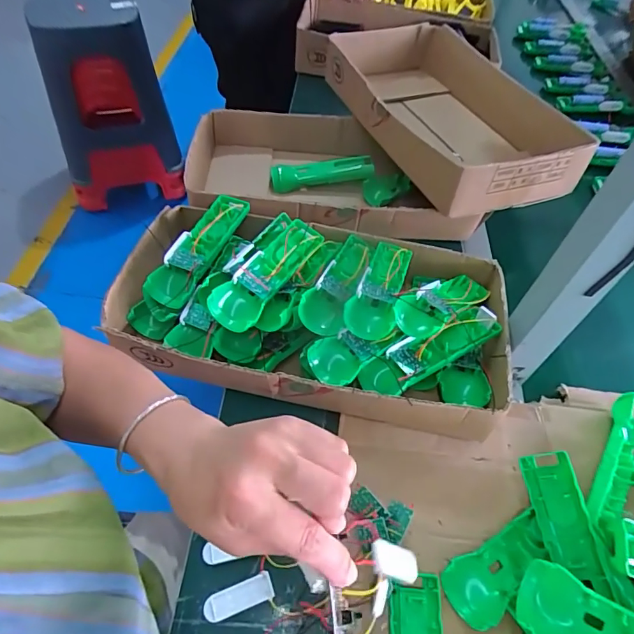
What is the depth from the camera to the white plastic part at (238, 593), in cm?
38.0
